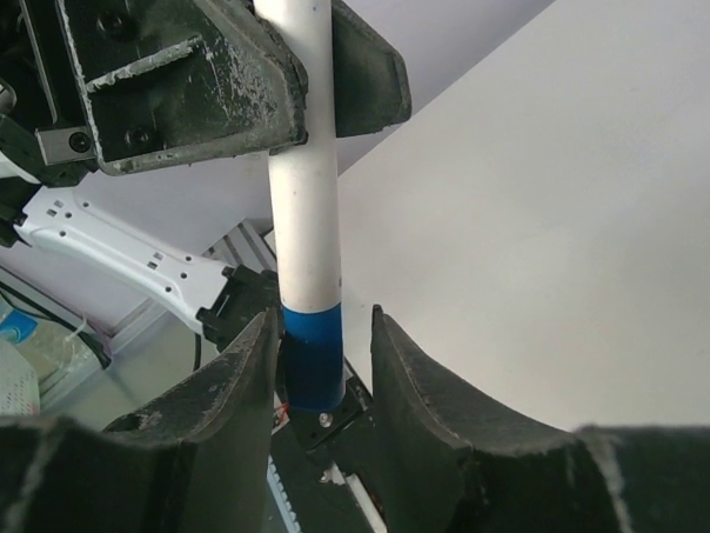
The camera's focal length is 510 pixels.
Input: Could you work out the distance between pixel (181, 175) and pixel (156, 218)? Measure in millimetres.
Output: approx. 75 mm
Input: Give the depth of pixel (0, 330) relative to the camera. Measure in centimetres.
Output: approx. 67.3 cm
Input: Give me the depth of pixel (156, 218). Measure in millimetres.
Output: approx. 732 mm
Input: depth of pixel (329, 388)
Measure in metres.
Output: approx. 0.130 m
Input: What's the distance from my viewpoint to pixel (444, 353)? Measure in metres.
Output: approx. 0.502 m
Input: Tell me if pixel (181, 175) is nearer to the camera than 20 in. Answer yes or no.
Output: no
